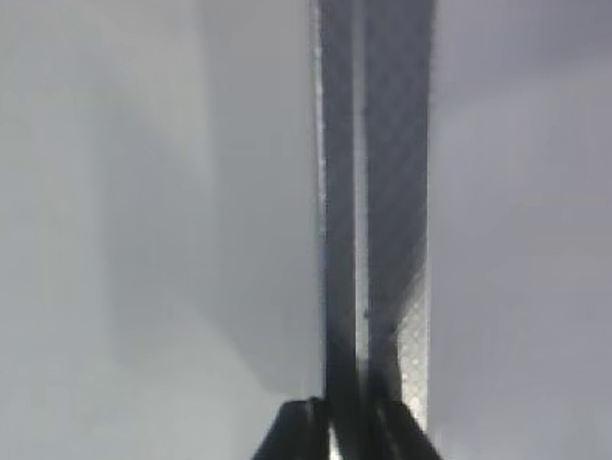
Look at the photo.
what depth is pixel (601, 365) at
In cm, please. Format: JSON
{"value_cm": 12.9}
Measure the straight-line distance from pixel (398, 61) to pixel (601, 365). In cm, please. Format: JSON
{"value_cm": 6.3}
Report the depth value at pixel (485, 52). In cm, please. Format: JSON
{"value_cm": 11.3}
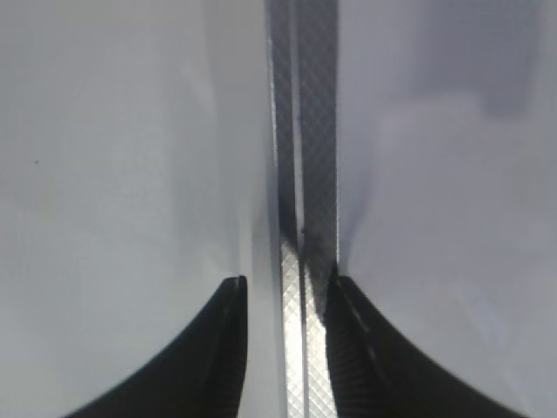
what depth is pixel (461, 184) at
In cm, please. Format: JSON
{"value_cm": 12.3}
Measure the straight-line distance from pixel (350, 200) to pixel (342, 195). In cm, please. Format: JSON
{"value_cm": 0.3}
Report the depth value at pixel (107, 56). In cm, please. Format: JSON
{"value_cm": 11.6}
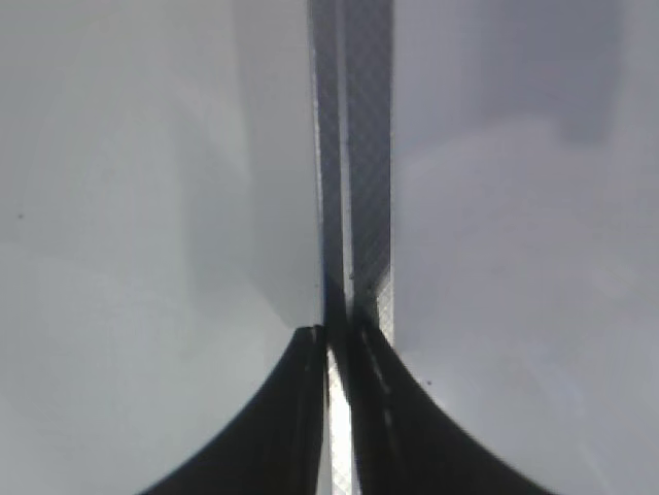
what depth is pixel (454, 343) at
In cm, please. Format: JSON
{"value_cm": 13.0}
Measure the straight-line distance from pixel (346, 78) to pixel (454, 343). In cm, please. Format: JSON
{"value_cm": 7.1}
Report the depth value at pixel (377, 236). In cm, please. Format: JSON
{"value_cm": 11.7}
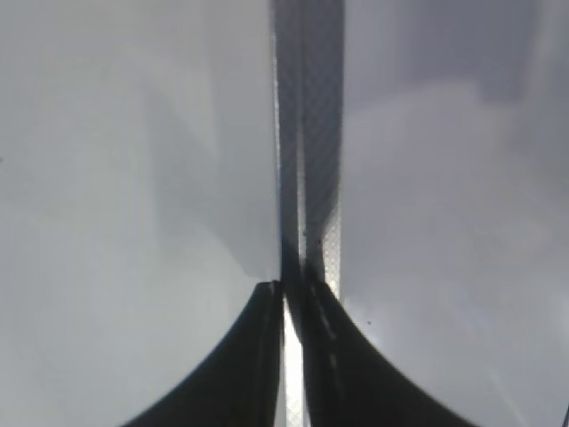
what depth is pixel (140, 173) at
In cm, please. Format: JSON
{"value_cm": 12.1}
Measure the straight-line distance from pixel (252, 190) to pixel (324, 195). In cm, please. Format: JSON
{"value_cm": 2.1}
Report the depth value at pixel (300, 192). In cm, please. Format: JSON
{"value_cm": 12.4}
